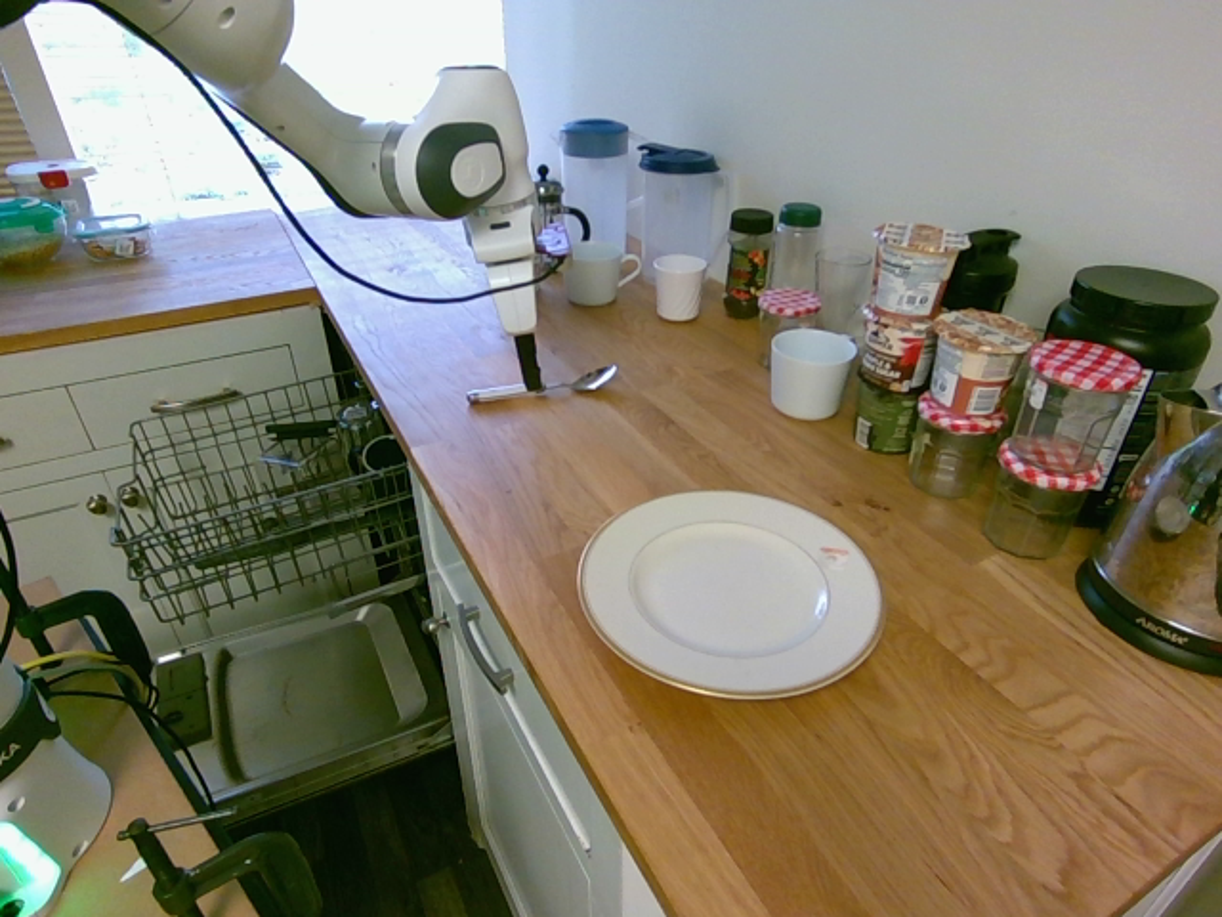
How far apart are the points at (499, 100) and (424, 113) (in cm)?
7.9
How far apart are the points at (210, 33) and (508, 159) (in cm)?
30.7
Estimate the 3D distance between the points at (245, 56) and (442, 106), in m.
0.206
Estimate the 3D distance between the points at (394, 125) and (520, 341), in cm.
25.4
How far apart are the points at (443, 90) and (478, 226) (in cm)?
13.1
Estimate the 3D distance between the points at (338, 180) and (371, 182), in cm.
4.3
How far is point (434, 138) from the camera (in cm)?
66.0
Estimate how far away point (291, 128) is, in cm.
65.8
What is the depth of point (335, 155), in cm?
70.6
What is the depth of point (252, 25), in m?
0.496
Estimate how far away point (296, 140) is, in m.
0.670
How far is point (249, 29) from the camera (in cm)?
49.5
